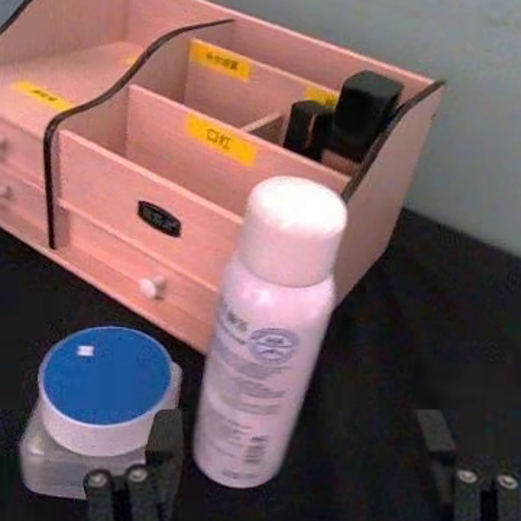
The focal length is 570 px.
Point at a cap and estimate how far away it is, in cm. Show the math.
Pixel: (295, 217)
Endpoints: (279, 282), (305, 180)
Size in pixels = √((305 − 279)² + (282 − 180)²) = 105 px
Actual size ≈ 3.8 cm
Distance from the camera = focal length × actual size ÷ size in pixels = 570 × 3.8 ÷ 105 = 20.6 cm
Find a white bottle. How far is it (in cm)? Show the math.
Pixel: (277, 290)
Endpoints: (217, 320), (321, 346)
Size in pixels = √((321 − 217)² + (346 − 320)²) = 107 px
Actual size ≈ 4.1 cm
Distance from the camera = focal length × actual size ÷ size in pixels = 570 × 4.1 ÷ 107 = 21.8 cm
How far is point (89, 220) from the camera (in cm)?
34.1
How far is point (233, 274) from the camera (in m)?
0.21
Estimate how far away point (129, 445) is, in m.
0.22
